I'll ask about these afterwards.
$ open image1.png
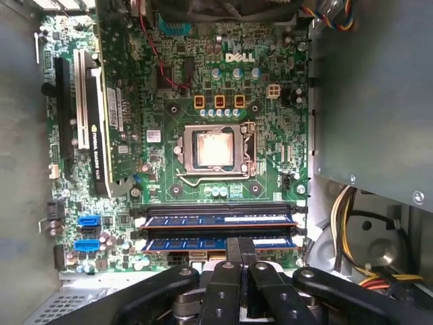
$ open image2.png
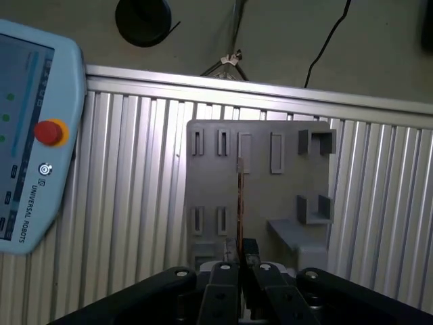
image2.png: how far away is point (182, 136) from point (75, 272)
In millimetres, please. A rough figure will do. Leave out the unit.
254
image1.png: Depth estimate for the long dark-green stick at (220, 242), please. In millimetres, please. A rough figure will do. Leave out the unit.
238
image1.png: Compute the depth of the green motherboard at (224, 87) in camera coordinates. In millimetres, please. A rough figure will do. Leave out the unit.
247
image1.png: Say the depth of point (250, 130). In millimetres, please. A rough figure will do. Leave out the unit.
249
